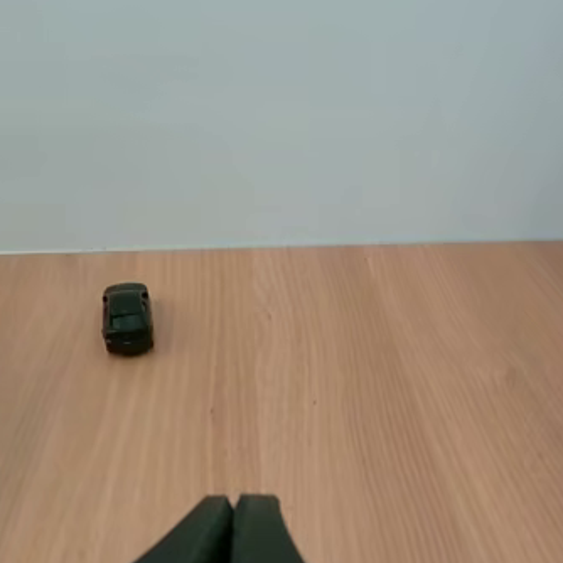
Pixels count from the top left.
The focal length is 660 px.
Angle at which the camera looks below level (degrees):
29
